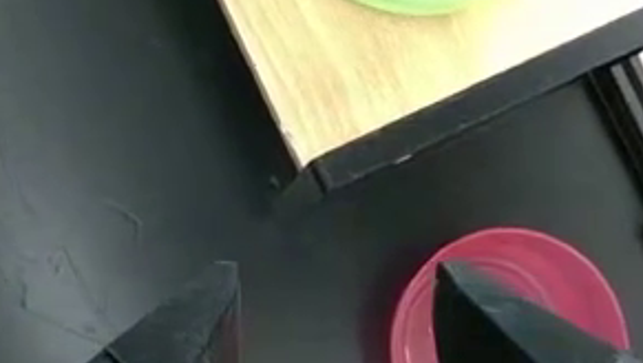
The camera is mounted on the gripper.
From this vantage point, how far off is the surface at [319, 120]? about 9.8 inches
From this vantage point, how far off is the surface at [113, 23]? about 15.4 inches
From this vantage point, how far off is the surface at [1, 295]? about 14.4 inches
From this vantage point, how far off is the surface at [348, 353]? about 15.3 inches
From this vantage point, how far off is the surface at [16, 257]? about 14.5 inches
